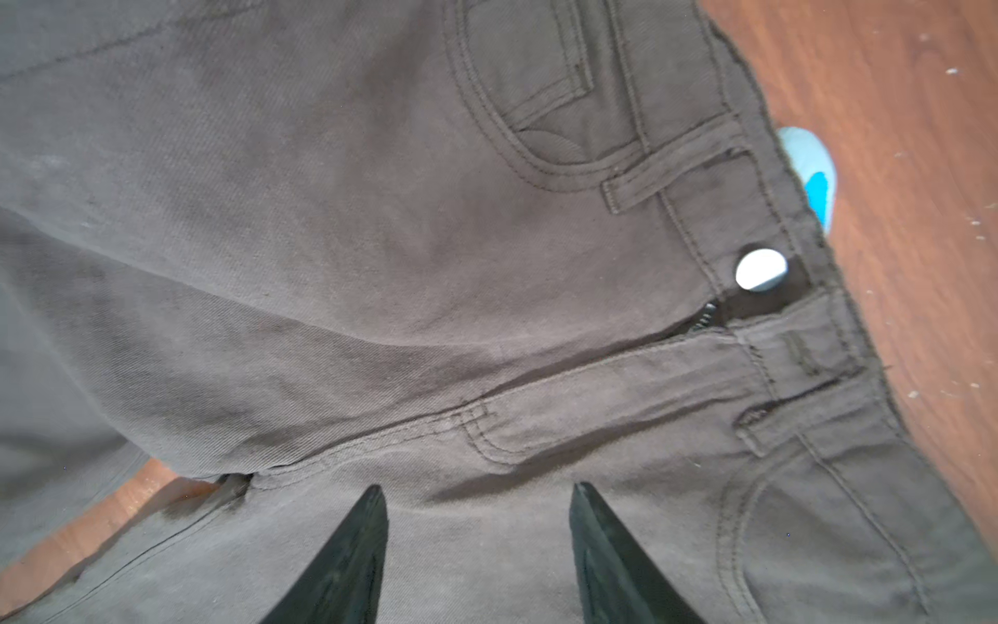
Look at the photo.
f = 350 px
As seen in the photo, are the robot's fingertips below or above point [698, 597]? above
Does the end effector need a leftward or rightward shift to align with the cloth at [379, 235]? left
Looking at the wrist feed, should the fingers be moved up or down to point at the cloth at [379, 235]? up
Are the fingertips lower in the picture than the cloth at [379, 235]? yes
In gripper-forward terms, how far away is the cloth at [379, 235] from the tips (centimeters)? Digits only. 9
